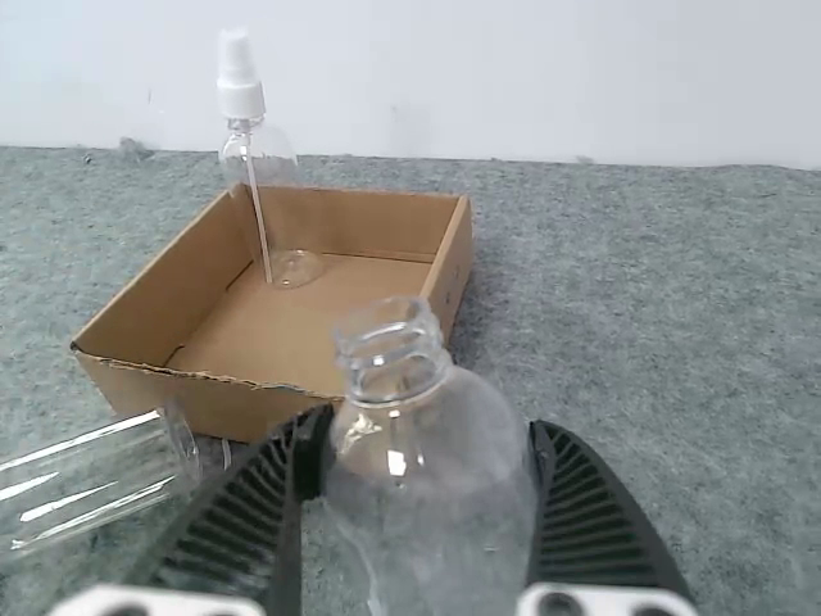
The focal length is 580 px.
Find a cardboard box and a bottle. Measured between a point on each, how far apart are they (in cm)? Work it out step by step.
Cardboard box: at (198, 333), depth ≈ 35.7 cm
Bottle: at (258, 157), depth ≈ 33.2 cm
Difference in the image plane ≈ 11.1 cm
Depth difference = 35.7 − 33.2 = 2.5 cm
Total distance = √(difference in the image plane² + depth difference²) = √(11.1² + 2.5²) = 11.4 cm
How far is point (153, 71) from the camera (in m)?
0.493
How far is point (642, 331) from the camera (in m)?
0.317
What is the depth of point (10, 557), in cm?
25.0
